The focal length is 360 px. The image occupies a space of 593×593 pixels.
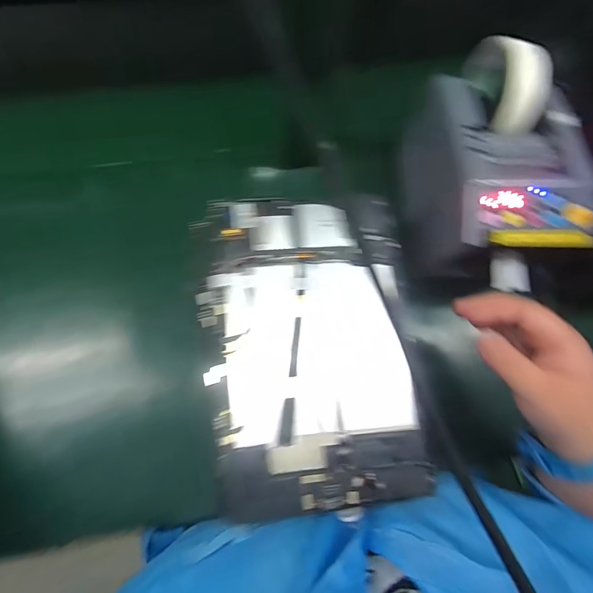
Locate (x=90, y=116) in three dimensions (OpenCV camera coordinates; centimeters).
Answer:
(-27.4, -24.0, 48.4)

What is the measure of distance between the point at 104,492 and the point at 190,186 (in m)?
0.419

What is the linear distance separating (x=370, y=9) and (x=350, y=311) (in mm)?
1196

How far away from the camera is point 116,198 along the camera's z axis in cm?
51.3

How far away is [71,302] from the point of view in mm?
469

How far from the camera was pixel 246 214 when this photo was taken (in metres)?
0.302

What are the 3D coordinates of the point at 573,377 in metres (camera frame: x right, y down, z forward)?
(0.182, 0.053, 0.238)

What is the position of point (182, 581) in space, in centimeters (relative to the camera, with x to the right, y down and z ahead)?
(-6.9, 17.2, 21.9)

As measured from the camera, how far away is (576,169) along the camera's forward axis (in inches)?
11.49

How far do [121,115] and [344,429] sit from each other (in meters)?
0.506

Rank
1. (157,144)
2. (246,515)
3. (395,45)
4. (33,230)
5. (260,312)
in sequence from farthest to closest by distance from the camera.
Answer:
(395,45) → (157,144) → (33,230) → (260,312) → (246,515)

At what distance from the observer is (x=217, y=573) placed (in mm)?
219

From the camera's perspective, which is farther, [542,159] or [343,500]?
[542,159]

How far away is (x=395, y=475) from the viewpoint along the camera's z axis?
249 millimetres

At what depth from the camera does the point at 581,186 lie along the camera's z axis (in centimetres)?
28.8

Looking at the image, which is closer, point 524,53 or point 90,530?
point 524,53

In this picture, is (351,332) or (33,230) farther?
(33,230)

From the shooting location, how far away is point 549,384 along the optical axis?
243 mm

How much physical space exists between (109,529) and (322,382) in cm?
25.0

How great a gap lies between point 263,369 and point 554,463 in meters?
0.230

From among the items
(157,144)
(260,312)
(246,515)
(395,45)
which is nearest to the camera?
(246,515)

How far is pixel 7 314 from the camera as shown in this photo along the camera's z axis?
0.409 meters

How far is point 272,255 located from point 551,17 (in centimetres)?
99.4
